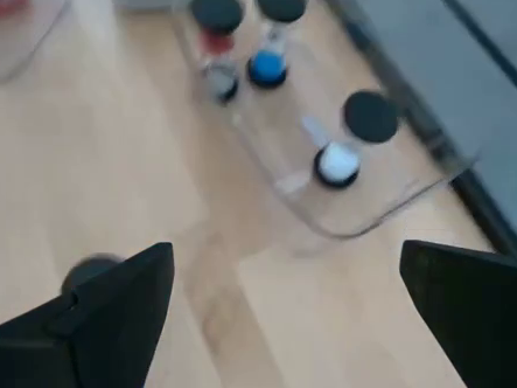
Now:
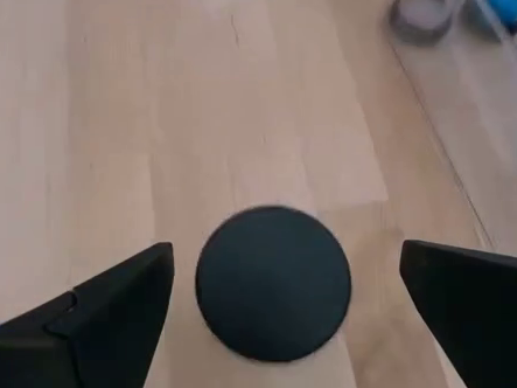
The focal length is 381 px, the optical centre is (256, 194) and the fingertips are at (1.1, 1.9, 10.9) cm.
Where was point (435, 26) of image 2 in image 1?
[223, 92]
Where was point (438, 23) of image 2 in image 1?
[224, 91]
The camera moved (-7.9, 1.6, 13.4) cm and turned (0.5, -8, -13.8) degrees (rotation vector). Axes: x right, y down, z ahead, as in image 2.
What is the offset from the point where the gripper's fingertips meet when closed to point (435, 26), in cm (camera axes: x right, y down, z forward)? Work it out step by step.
Same point in image 1: (223, 92)
Lens distortion: small
With the camera's turn undone = (223, 92) rotated by (-0.5, 8, 13.8) degrees = (301, 97)
Disparity in x = 301 - 435 = -134 px
Pixels from centre = 301 - 256 = 45 px
Depth = (focal length * move right - pixels from centre * move ahead) / disparity = (381 * (-7.9) - 45 * 13.4) / (-134) = (-3009.9 - 603) / (-134) = -3612.9 / (-134) = 27.0 cm
Right of the camera ≈ 12.8 cm
Down from the camera ≈ -12.0 cm
Offset = (right, down, depth) - fingertips = (12.8, -12.0, 27.0) - (1.1, 1.9, 10.9) = (11.7, -13.9, 16.1) cm
If I closed now, would that point be between the fingertips? no
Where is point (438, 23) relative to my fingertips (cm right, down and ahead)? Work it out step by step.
Same point in image 1: (224, 91)
Lens distortion: small
With the camera's turn undone = (224, 91) rotated by (-0.5, 8, 13.8) degrees = (302, 96)
Disparity in x = 302 - 438 = -136 px
Pixels from centre = 302 - 256 = 46 px
Depth = (focal length * move right - pixels from centre * move ahead) / disparity = (381 * (-7.9) - 46 * 13.4) / (-136) = (-3009.9 - 616.4) / (-136) = -3626.3 / (-136) = 26.7 cm
Right of the camera = (x - centre x) * depth / focal length = (438 - 256) * 26.7 / 381 = 12.8 cm
Down from the camera = (y - centre y) * depth / focal length = (23 - 194) * 26.7 / 381 = -12.0 cm
Offset = (right, down, depth) - fingertips = (12.8, -12.0, 26.7) - (1.1, 1.9, 10.9) = (11.7, -13.9, 15.8) cm
If I closed now, would that point be between the fingertips? no
